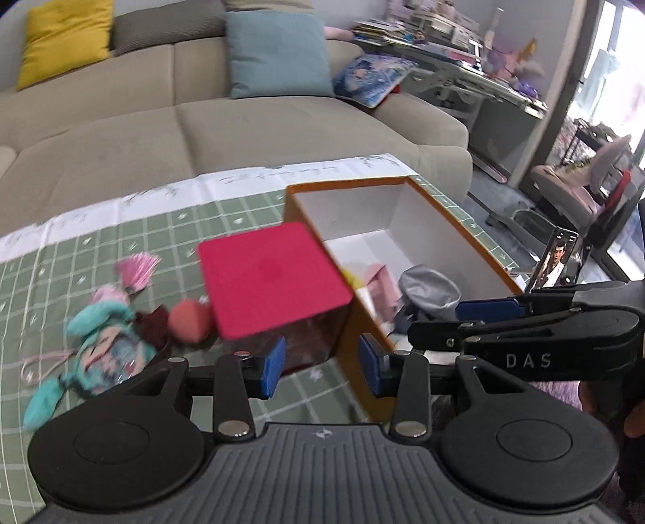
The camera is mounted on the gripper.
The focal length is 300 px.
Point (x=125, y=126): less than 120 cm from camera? Yes
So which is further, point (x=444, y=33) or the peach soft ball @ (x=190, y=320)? Point (x=444, y=33) is deeper.
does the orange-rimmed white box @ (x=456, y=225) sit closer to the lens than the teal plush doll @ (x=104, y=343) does No
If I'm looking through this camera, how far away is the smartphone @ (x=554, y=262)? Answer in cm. 38.6 cm from the camera.
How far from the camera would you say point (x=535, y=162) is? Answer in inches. Depth: 66.0 in.
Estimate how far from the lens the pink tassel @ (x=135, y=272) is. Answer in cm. The pink tassel @ (x=135, y=272) sits about 37.2 cm away.
